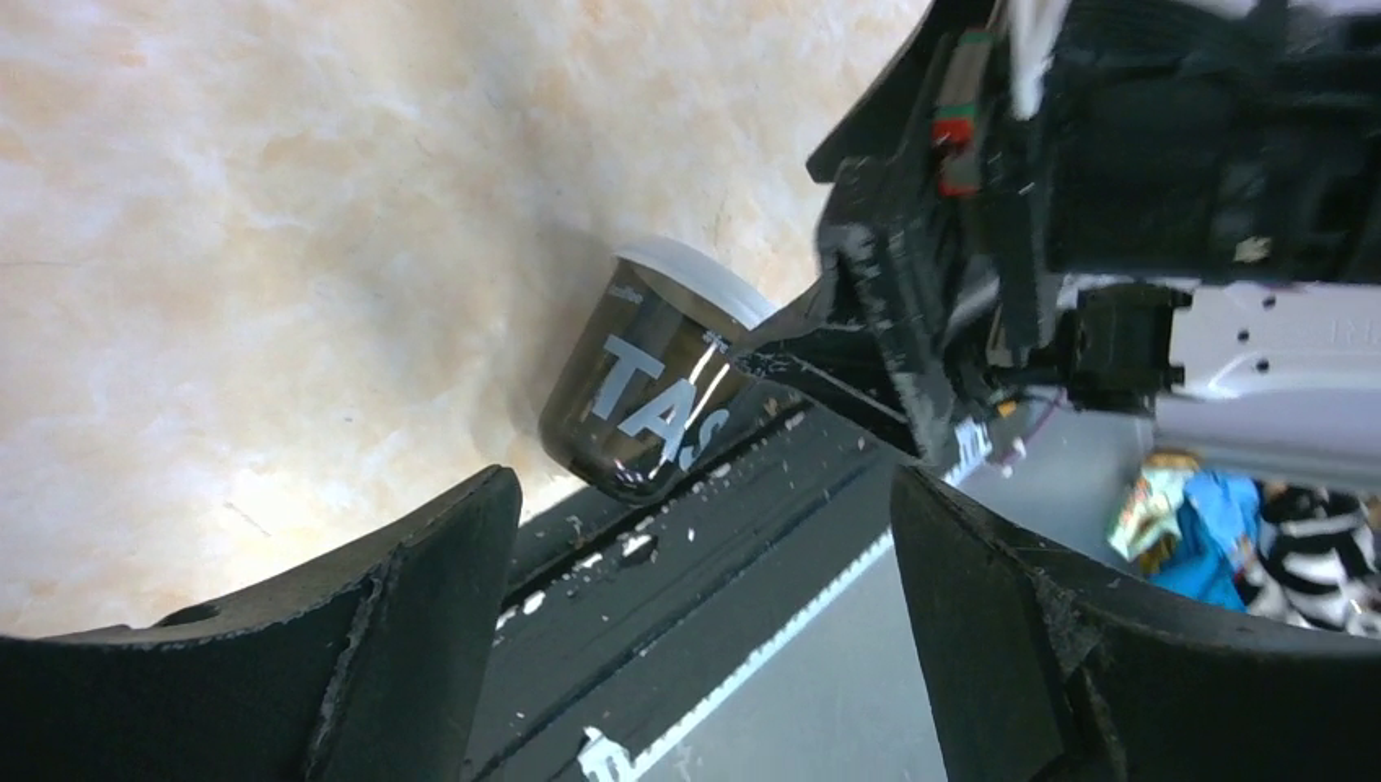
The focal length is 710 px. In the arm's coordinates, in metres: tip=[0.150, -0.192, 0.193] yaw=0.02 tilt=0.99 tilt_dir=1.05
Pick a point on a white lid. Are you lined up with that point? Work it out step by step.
White lid: at (673, 259)
Where the gripper would land if lowered straight down: (427, 413)
Error right in the image: about 0.075 m
Error up in the image: about 0.063 m
Image right, in the arm's axes = (cos(yaw), sin(yaw)) = (cos(0.02), sin(0.02)) = (1.000, 0.020)
Image up, in the arm's axes = (-sin(yaw), cos(yaw)) = (-0.020, 1.000)
Move = error right * image right + error up * image up = 0.075 * (1.000, 0.020) + 0.063 * (-0.020, 1.000) = (0.074, 0.065) m
Goal = tip + move = (0.150, -0.192) + (0.074, 0.065) = (0.224, -0.127) m
Length of the move = sqrt(0.074^2 + 0.065^2) = 0.098 m
Lined up (within 0.02 m)? 0.098 >= 0.02, so no
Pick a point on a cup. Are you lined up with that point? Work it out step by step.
Cup: at (648, 386)
Where the gripper would land if lowered straight down: (427, 413)
Error right in the image: about 0.064 m
Error up in the image: about 0.012 m
Image right, in the arm's axes = (cos(yaw), sin(yaw)) = (cos(0.02), sin(0.02)) = (1.000, 0.020)
Image up, in the arm's axes = (-sin(yaw), cos(yaw)) = (-0.020, 1.000)
Move = error right * image right + error up * image up = 0.064 * (1.000, 0.020) + 0.012 * (-0.020, 1.000) = (0.064, 0.013) m
Goal = tip + move = (0.150, -0.192) + (0.064, 0.013) = (0.214, -0.179) m
Length of the move = sqrt(0.064^2 + 0.013^2) = 0.065 m
Lined up (within 0.02 m)? 0.065 >= 0.02, so no
